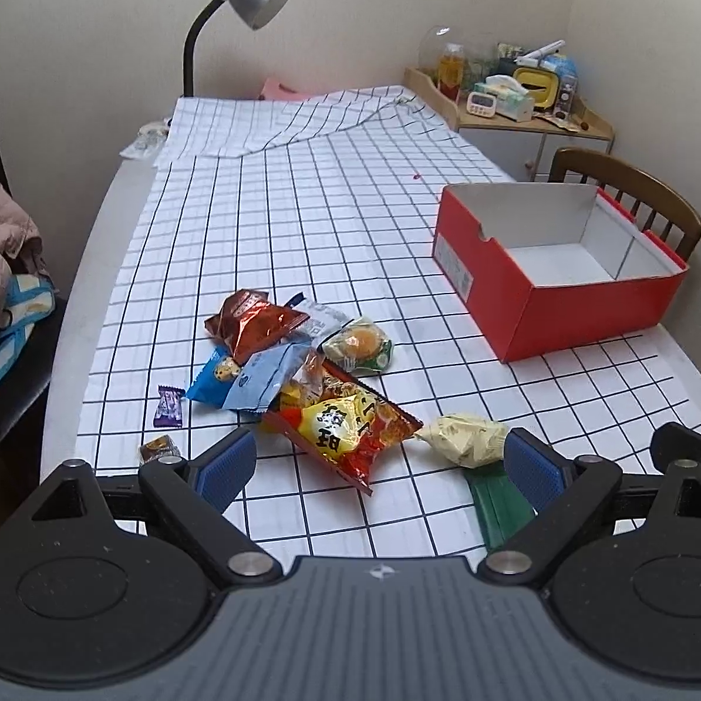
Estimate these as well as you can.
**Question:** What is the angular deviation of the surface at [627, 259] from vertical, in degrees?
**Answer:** 2 degrees

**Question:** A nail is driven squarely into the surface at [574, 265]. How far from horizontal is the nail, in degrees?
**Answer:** 89 degrees

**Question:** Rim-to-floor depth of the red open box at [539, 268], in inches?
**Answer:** 4.1 inches

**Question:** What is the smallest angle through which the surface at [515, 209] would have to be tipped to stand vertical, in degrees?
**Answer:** 4 degrees

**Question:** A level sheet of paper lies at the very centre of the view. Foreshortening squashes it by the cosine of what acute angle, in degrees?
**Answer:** 43 degrees

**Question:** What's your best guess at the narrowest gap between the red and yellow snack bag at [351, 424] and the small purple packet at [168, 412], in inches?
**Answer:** 4.1 inches

